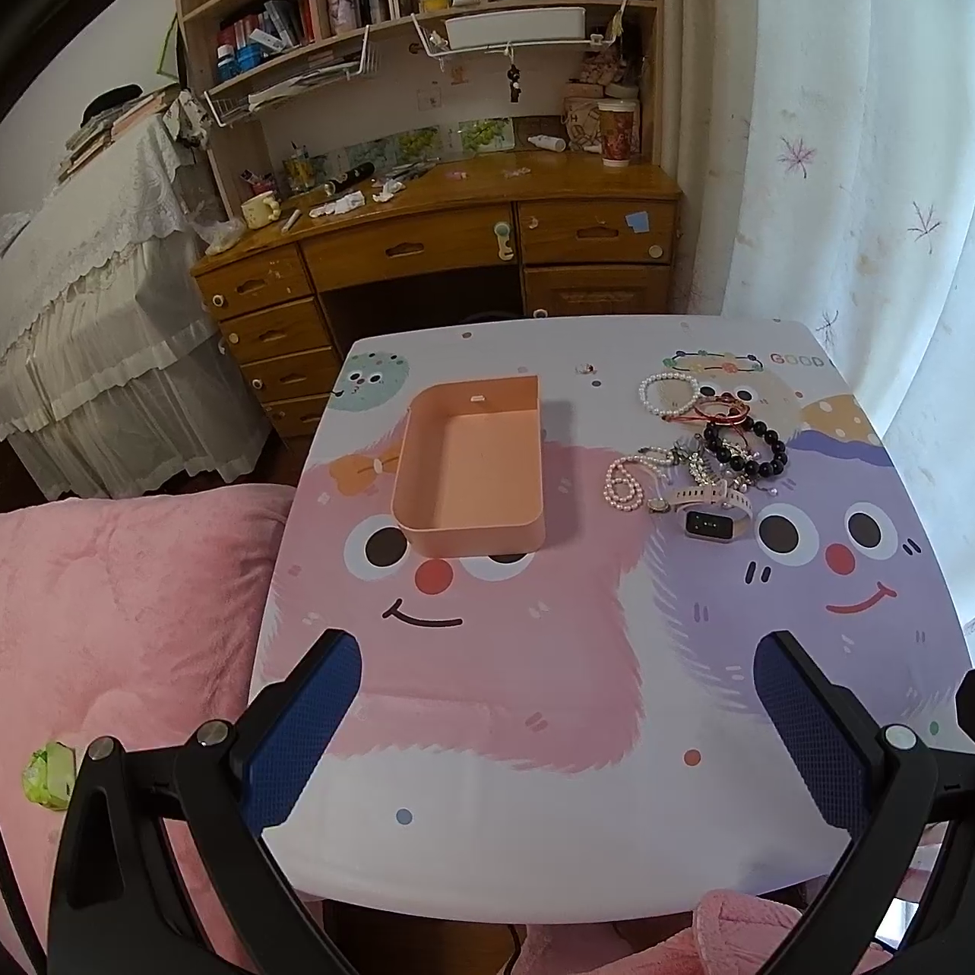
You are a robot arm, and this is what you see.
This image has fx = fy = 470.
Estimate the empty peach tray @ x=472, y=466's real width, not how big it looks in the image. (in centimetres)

13.8 cm

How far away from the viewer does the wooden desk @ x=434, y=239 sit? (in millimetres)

861 mm

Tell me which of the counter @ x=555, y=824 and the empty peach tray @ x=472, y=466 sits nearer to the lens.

the counter

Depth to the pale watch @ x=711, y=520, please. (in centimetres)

39.7 cm

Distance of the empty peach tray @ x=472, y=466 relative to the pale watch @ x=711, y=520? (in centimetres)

23.1 cm

